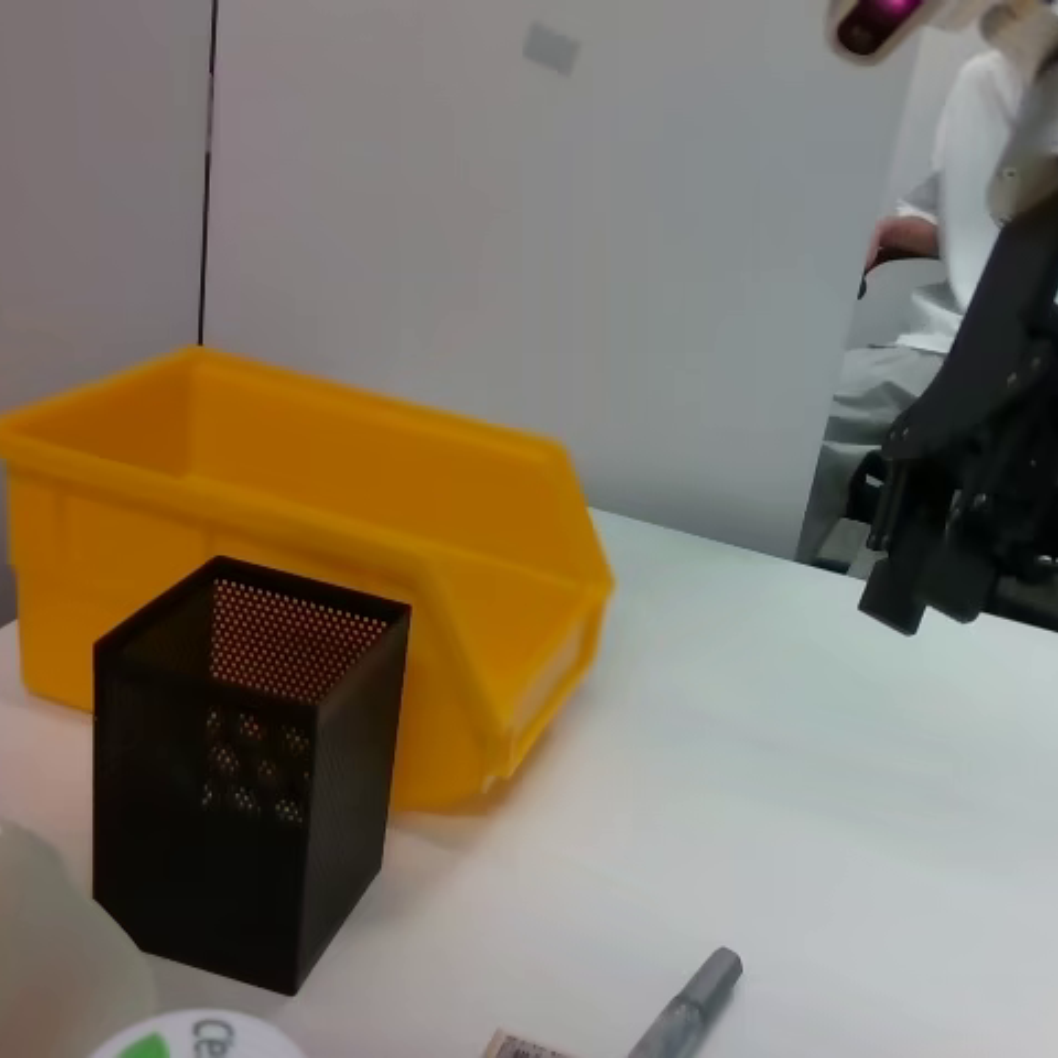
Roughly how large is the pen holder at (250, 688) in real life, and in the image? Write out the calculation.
True size ≈ 12.9 cm
Edges: (213, 971), (260, 568)
Apparent size = √((260 - 213)² + (971 - 568)²) = 406 px
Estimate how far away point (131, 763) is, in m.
0.403
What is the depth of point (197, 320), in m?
0.848
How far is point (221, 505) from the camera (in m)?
0.474
